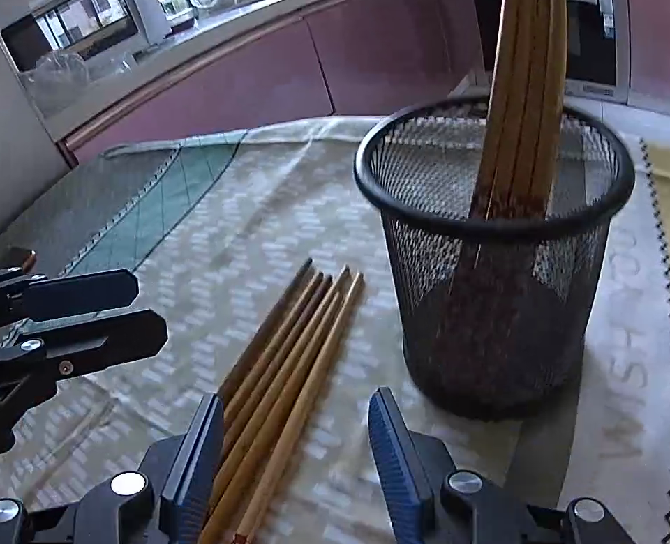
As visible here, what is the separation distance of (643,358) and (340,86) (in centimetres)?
121.2

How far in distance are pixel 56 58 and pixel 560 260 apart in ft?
2.484

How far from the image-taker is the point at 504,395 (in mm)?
149

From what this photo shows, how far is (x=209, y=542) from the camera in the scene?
0.140 meters

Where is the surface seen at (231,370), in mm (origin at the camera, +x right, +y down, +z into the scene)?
(-51, 49, 203)

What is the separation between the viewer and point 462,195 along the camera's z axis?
0.517ft

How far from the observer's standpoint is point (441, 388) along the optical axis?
16.3 cm

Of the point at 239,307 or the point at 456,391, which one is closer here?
the point at 456,391

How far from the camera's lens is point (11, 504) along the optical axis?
0.057 meters

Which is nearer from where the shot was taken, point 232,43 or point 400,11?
point 232,43

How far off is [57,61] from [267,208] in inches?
21.79

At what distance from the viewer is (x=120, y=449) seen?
18.5cm

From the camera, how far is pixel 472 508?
7.0cm

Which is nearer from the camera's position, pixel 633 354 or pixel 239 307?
pixel 633 354

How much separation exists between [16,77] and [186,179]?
1.126 feet

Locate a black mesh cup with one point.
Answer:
[493,304]

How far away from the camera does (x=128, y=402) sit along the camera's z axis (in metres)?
0.206

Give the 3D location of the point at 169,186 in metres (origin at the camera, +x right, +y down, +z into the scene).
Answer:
(-0.157, -0.084, 0.386)
